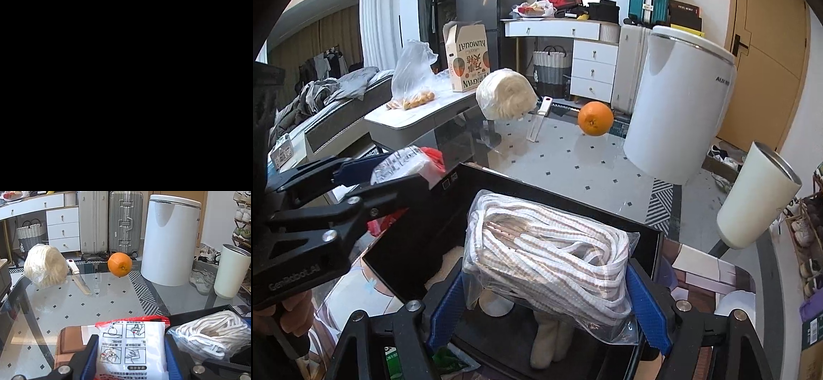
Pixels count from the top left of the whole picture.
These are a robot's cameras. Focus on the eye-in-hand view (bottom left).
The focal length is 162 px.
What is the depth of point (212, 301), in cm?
36.0
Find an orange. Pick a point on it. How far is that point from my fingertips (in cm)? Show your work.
Where the fingertips would meet: pixel (131, 338), depth: about 13.1 cm
Orange: pixel (120, 265), depth: about 39.6 cm
Ahead = object depth - fingertip depth = 39.6 - 13.1 = 26.5 cm
Right of the fingertips: about -2.9 cm
Down from the fingertips: about -11.1 cm
Distance = sqrt(ahead^2 + right^2 + down^2) = sqrt(26.5^2 + (-2.9)^2 + (-11.1)^2) = 28.9 cm
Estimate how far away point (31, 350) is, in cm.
21.3
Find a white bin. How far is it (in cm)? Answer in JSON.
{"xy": [170, 239], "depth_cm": 35.3}
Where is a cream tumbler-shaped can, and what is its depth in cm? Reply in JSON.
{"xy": [232, 271], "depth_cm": 32.7}
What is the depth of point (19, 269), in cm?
143.1
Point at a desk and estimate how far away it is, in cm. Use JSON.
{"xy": [85, 311], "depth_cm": 30.6}
